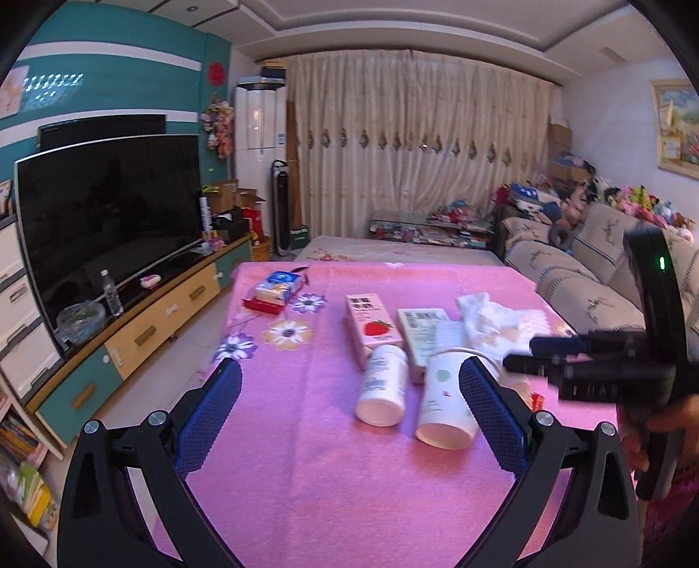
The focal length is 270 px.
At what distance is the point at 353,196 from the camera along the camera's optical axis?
2.806m

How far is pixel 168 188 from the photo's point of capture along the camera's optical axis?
1440mm

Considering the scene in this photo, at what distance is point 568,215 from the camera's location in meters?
1.717

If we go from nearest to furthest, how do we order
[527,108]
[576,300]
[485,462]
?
[485,462] < [576,300] < [527,108]

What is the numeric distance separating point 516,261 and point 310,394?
204.7 centimetres

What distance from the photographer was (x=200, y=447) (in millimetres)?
67

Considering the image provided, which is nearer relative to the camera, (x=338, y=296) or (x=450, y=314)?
(x=450, y=314)

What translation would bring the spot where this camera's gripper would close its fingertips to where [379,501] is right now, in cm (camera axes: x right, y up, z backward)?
(2.7, -13.9, -3.7)

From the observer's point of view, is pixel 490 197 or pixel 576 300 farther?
pixel 490 197

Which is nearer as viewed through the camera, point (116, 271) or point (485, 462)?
point (485, 462)

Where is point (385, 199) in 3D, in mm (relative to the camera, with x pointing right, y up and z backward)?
(423, 976, -2835)

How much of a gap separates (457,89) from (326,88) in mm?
1389

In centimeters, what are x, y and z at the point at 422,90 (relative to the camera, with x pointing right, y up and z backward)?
(77.8, 204.9, -215.3)

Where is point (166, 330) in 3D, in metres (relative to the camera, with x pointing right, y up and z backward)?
(-1.030, -0.244, -1.264)

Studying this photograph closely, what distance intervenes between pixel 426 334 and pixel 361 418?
0.139 m

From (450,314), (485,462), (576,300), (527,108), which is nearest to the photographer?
(485,462)

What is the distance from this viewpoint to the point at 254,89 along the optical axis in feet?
6.324

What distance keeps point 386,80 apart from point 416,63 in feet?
1.276

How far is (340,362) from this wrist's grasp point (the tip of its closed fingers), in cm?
20.2

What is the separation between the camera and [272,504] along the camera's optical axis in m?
0.160

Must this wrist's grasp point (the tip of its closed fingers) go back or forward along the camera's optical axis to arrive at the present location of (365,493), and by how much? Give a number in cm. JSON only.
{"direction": "forward", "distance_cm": 4.5}

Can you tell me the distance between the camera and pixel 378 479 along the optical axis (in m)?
0.187

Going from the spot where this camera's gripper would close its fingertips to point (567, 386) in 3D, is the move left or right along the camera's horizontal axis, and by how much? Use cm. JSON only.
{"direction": "right", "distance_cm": 13.1}

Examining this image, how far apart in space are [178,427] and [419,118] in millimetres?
3007

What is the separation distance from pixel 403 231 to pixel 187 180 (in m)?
1.999

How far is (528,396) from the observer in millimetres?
246

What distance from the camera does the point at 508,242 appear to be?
6.373ft
